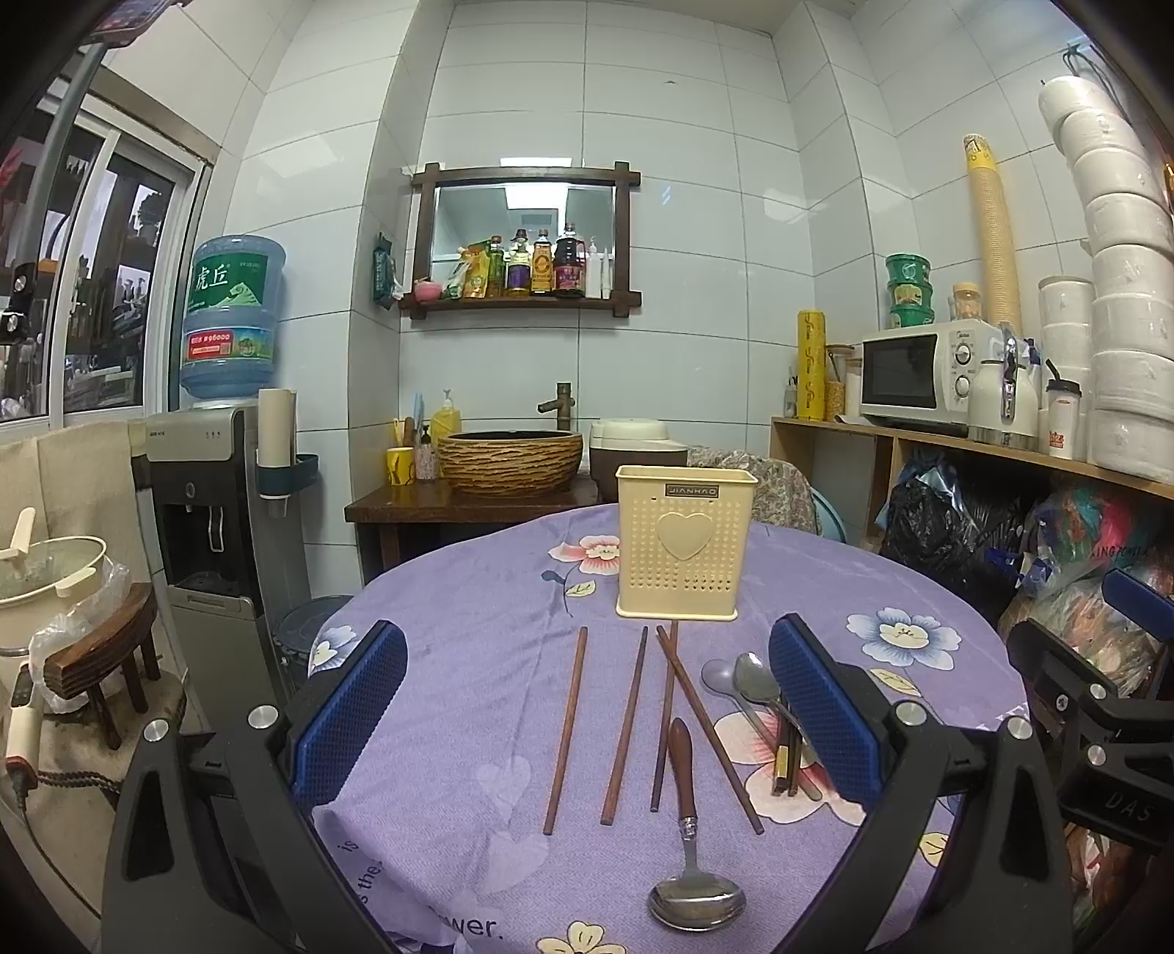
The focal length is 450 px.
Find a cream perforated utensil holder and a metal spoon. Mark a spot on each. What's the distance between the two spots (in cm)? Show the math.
Cream perforated utensil holder: pixel (682, 518), depth ≈ 43.8 cm
Metal spoon: pixel (715, 674), depth ≈ 34.1 cm
Difference across the image ≈ 12.5 cm
Depth difference = 43.8 - 34.1 = 9.7 cm
Distance = √(difference across the image² + depth difference²) = √(12.5² + 9.7²) = 15.8 cm
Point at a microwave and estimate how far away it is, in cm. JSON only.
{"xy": [919, 372], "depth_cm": 86.5}
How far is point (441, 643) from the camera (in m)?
0.401
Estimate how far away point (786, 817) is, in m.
0.197
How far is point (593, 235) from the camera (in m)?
1.331
